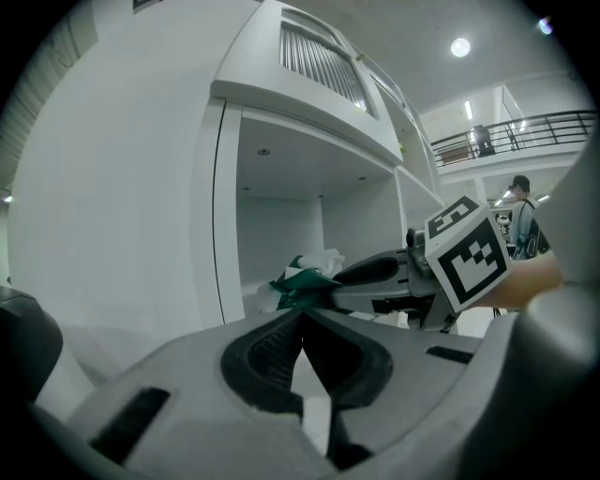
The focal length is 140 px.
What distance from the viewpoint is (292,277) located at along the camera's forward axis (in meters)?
0.17

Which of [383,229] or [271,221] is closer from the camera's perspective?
[383,229]

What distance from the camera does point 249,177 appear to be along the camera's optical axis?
0.22 metres

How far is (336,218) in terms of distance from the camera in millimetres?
366

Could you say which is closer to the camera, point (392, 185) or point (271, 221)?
point (392, 185)

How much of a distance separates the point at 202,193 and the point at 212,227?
24 millimetres

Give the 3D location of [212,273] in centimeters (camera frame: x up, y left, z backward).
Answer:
(-2.3, 5.9, -8.4)

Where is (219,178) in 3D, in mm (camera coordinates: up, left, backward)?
(42, 56, -86)

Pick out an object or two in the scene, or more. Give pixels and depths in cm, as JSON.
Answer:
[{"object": "pack", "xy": [301, 279], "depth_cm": 16.3}]

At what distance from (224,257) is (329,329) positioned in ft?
0.27

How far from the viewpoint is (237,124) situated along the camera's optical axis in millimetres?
90

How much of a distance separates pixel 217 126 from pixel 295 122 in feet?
0.25

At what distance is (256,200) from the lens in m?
0.33

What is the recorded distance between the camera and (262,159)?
170mm

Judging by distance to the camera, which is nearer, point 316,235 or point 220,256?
point 220,256

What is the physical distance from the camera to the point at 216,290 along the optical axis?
0.09 meters

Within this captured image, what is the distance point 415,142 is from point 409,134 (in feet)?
0.16

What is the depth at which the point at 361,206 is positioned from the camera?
11.45 inches
